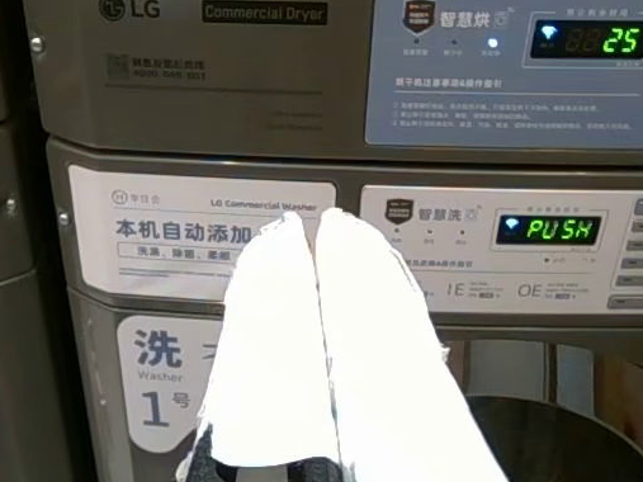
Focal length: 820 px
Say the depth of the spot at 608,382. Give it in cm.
Around 69.1 centimeters.
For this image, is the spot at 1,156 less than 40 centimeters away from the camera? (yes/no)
No.
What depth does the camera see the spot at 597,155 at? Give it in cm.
Around 56.7 centimeters.
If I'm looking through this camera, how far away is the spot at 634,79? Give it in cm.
Around 54.1 centimeters.
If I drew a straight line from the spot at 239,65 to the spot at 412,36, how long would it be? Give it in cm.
Around 10.8 centimeters.
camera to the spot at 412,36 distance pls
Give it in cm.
Around 52.0 centimeters.
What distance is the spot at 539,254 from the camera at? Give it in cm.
Around 60.8 centimeters.
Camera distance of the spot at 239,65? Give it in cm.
Around 53.0 centimeters.
